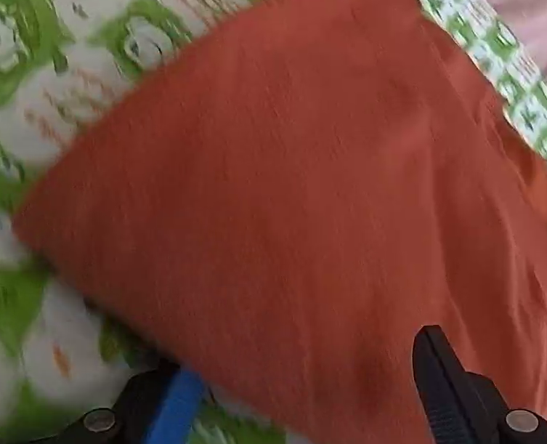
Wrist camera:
Seen from the camera, the spot at (151,373) lies at a depth of 10 cm.
Judging by eye, the spot at (381,46) is 23 cm from the camera.
The segment joining the spot at (381,46) and the spot at (263,296) has a length of 17 cm.
From the spot at (151,373) to the spot at (146,163) it is 5 cm.
distance from the spot at (21,128) to the spot at (293,439) is roughly 12 cm
Along the camera's viewing axis, the spot at (293,439) is 12 cm out.
